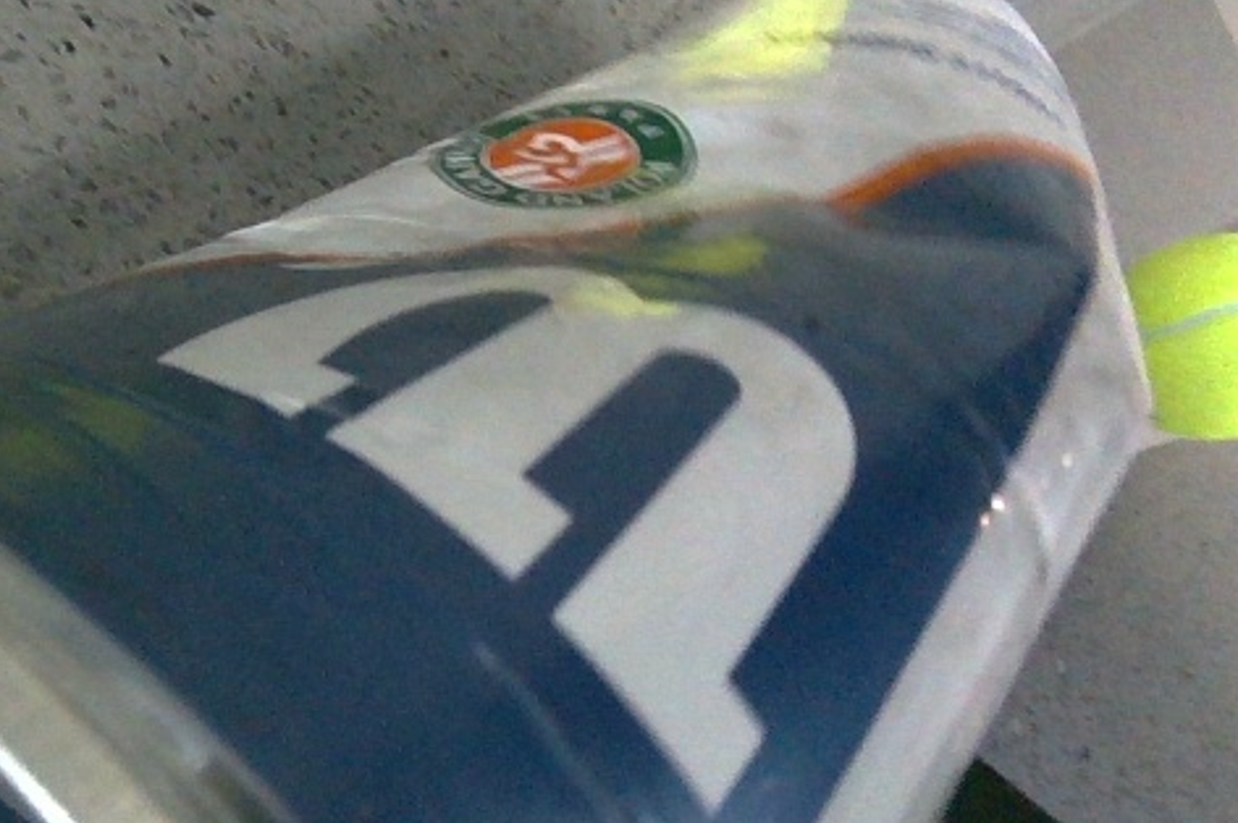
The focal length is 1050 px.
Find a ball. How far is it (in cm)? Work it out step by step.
Pixel: (1218, 297)
Edge pixels: (1218, 234), (1218, 439)
Size in pixels = 439 - 234 = 205 px
Actual size ≈ 6.2 cm
Depth = focal length · actual size / size in pixels = 1050 · 6.2 / 205 = 31.8 cm
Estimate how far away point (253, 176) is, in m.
0.157
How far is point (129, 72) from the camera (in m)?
0.149
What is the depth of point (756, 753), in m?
0.065
